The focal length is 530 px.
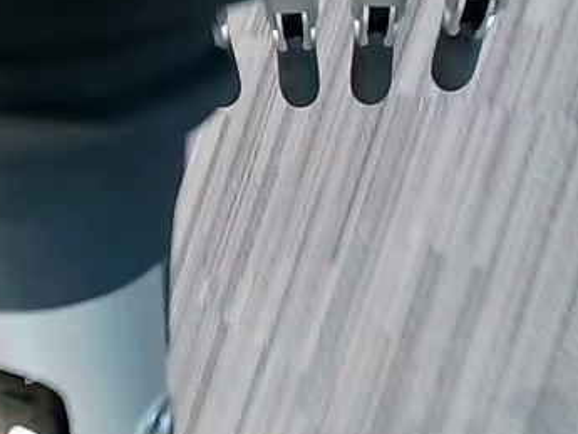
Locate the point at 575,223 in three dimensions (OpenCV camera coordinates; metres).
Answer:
(0.315, 0.006, 0.596)

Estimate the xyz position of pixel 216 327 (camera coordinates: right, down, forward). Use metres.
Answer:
(-0.129, 0.196, 0.944)

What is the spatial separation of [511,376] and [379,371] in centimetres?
17.2

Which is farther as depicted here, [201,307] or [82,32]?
[201,307]

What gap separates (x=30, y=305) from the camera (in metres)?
0.060

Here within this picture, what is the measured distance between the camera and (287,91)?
0.573ft

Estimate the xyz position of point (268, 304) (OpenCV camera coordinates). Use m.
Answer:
(-0.033, 0.142, 0.872)

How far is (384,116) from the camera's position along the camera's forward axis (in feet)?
2.602

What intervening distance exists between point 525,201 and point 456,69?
20.27 inches

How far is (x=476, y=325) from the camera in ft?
2.118

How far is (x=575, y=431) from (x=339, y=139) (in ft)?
1.612

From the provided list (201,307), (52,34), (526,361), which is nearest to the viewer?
(52,34)

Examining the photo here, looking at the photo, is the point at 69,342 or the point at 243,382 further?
the point at 243,382

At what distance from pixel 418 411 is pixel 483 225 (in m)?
0.246

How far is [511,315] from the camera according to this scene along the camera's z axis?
24.49 inches

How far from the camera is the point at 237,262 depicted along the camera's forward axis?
0.942 metres

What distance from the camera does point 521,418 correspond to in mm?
597

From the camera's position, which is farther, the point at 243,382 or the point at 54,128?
the point at 243,382

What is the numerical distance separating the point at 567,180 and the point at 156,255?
640mm

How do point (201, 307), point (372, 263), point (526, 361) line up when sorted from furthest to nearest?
1. point (201, 307)
2. point (372, 263)
3. point (526, 361)

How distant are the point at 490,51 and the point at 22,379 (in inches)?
29.21

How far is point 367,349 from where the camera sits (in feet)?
2.415

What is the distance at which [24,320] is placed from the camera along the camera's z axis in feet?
0.201
